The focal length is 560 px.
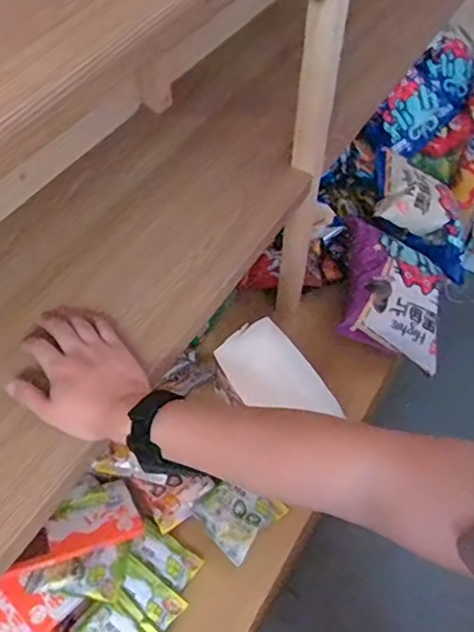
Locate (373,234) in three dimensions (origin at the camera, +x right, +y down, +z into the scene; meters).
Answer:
(0.255, -0.152, 1.054)

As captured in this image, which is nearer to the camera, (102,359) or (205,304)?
(102,359)

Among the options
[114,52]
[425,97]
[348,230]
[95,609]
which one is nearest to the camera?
[114,52]

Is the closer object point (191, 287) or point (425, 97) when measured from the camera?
point (191, 287)

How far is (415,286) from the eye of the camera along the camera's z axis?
0.98m

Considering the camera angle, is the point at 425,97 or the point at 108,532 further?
the point at 425,97

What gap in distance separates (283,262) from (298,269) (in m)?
0.03

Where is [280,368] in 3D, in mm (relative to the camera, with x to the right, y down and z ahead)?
(71, 87, 923)

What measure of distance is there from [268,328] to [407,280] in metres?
0.27

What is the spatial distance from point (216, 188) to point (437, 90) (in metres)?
0.82

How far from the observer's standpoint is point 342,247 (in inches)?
43.28

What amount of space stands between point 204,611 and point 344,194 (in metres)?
0.83

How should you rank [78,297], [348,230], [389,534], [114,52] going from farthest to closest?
1. [348,230]
2. [78,297]
3. [389,534]
4. [114,52]

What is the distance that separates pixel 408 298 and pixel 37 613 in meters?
0.74

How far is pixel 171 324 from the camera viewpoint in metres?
0.64

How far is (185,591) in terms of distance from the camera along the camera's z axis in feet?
2.59

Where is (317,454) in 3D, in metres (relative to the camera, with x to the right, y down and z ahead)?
(0.059, 0.101, 0.409)

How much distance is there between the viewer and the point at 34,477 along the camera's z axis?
535mm

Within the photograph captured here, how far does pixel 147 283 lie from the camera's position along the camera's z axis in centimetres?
67.3

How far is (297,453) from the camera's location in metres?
0.42

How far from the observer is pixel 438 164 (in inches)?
51.82

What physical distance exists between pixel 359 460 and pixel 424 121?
40.05 inches

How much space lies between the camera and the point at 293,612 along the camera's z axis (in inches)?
55.46
